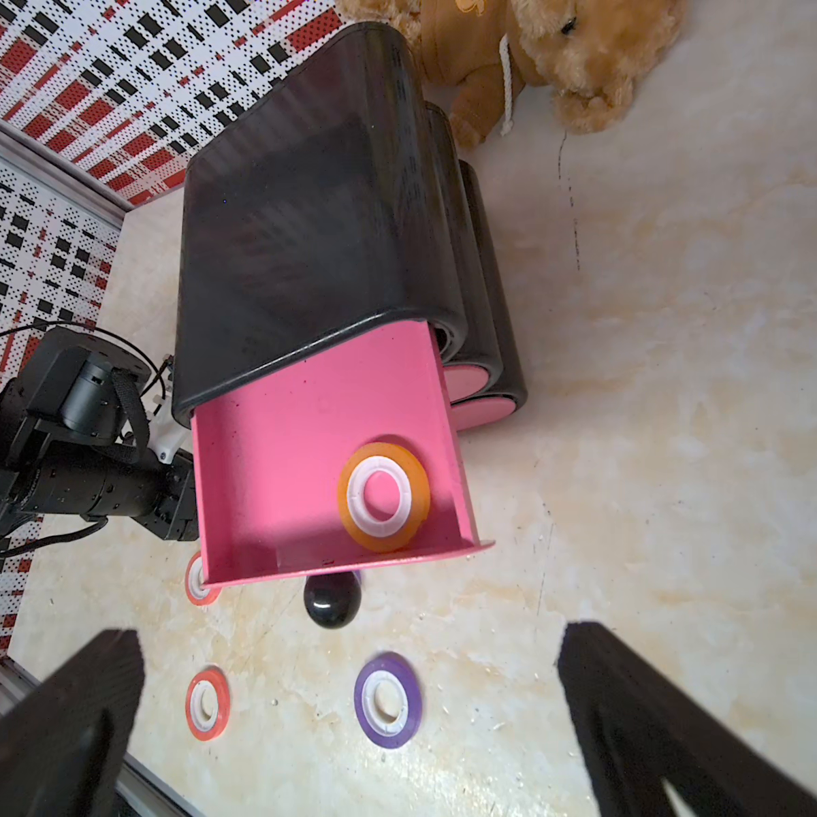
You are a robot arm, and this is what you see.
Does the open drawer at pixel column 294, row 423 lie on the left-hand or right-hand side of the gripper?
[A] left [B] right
[A] left
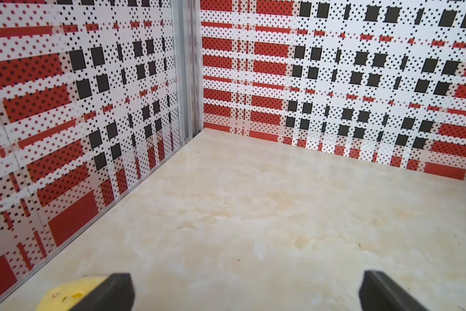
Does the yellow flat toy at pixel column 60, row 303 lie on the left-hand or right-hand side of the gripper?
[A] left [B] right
[A] left
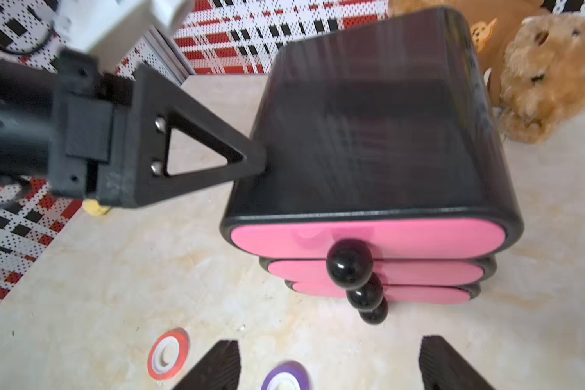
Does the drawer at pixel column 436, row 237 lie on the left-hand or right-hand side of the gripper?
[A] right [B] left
[A] right
